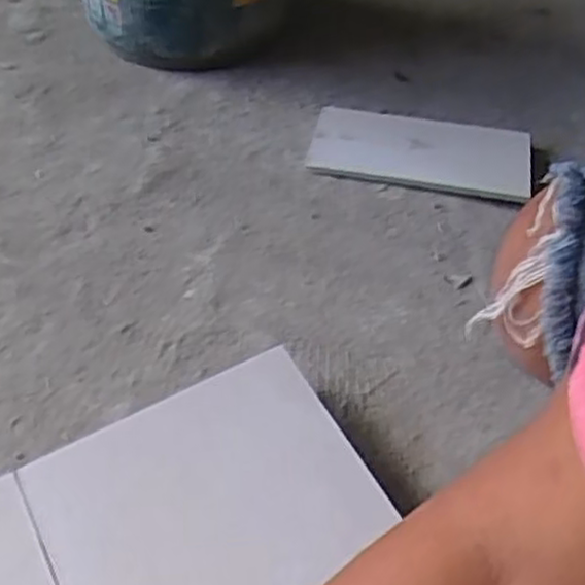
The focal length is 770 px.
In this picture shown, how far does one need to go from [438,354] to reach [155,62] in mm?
488

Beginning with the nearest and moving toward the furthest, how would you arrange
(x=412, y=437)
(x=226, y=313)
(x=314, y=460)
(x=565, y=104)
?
(x=314, y=460) < (x=412, y=437) < (x=226, y=313) < (x=565, y=104)

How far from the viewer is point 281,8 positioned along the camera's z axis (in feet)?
2.930

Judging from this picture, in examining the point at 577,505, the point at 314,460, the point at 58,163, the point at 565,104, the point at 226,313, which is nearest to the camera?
the point at 577,505

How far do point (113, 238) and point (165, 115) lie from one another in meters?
0.189

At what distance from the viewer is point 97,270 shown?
0.717 m

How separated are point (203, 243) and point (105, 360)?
0.503 feet

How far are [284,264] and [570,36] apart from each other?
0.561 meters

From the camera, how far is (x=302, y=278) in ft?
2.396

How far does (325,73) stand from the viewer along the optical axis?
0.922m

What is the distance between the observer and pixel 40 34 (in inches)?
36.83

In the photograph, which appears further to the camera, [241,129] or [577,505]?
[241,129]

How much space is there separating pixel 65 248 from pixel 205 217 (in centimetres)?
13.6

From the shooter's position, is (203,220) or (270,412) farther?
(203,220)

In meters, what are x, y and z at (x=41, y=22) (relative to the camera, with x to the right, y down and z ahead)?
(-0.318, -0.342, 0.953)

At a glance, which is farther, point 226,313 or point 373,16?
point 373,16

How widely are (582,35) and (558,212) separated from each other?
0.834m

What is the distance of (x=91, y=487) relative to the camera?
1.791 feet

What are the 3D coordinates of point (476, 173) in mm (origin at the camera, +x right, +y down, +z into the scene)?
(193, -126, 800)

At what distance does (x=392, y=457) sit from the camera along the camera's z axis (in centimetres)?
62.2

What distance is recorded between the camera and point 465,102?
87.5cm

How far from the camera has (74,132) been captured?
82.5 cm

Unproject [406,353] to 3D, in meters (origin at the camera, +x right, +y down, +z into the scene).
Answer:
(0.100, 0.053, 0.684)
